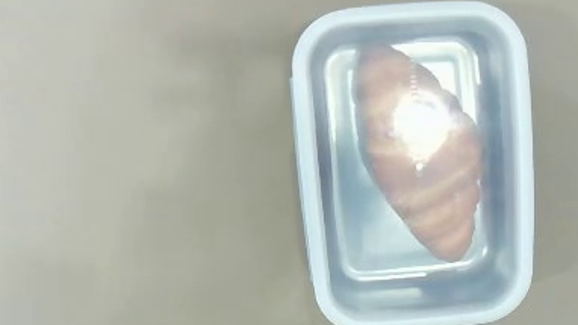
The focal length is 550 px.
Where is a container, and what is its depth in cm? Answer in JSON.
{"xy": [379, 283], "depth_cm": 38.6}
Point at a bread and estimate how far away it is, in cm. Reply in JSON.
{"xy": [422, 147], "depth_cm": 31.5}
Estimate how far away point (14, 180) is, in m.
0.382
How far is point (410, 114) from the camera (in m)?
0.316
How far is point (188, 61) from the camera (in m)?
0.356
